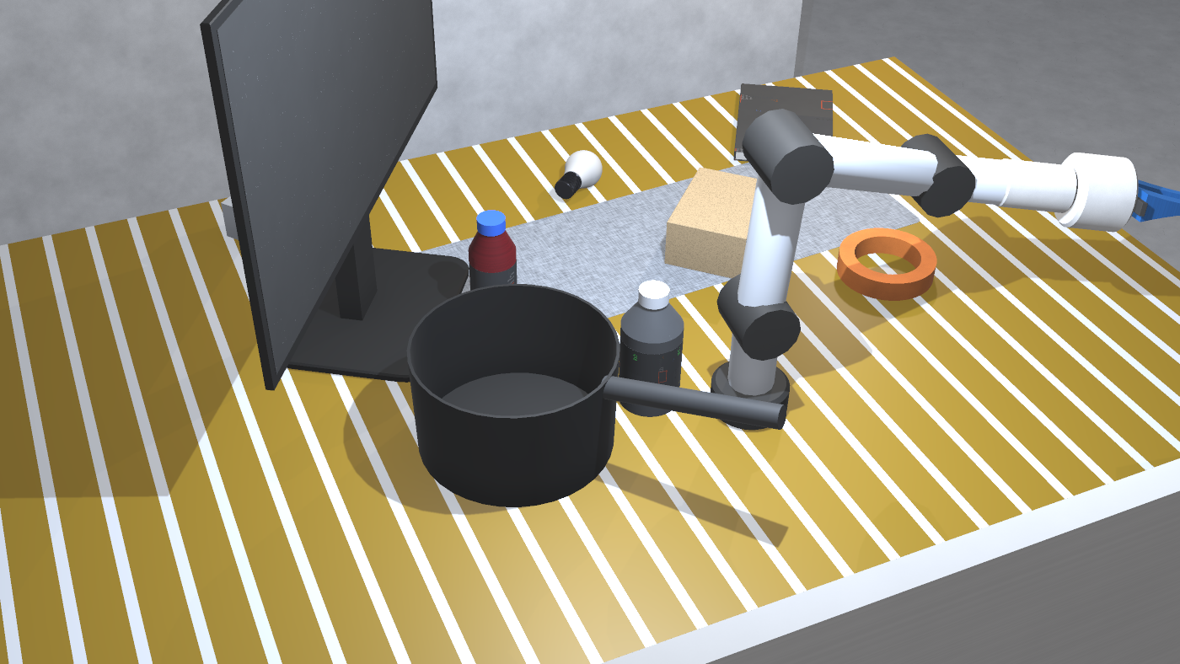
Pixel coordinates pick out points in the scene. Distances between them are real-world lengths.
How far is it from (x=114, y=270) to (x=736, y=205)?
0.720m

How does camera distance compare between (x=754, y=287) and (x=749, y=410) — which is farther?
(x=754, y=287)

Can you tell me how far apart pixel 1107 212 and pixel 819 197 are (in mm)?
404

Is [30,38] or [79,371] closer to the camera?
[79,371]

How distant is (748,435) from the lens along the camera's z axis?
135.4cm

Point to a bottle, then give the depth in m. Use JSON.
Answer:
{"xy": [651, 343], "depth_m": 1.314}

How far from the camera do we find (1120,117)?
3.195 meters

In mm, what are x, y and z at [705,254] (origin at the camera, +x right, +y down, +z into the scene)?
(133, -88, 1553)

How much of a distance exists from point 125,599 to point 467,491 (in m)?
0.314

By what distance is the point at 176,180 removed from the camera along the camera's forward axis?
1945 mm

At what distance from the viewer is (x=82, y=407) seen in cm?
137.4

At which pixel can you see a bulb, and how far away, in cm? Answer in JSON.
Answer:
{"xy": [579, 174], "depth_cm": 166.9}

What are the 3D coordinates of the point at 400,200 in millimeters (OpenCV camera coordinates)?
(-234, -162, 1680)

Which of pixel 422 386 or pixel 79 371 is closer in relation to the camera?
pixel 422 386

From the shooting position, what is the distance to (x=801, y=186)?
1.191m

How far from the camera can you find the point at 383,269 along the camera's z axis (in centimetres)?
154.9

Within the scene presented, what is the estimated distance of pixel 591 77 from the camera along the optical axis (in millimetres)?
2137

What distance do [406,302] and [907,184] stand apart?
21.80 inches

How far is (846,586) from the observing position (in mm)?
689
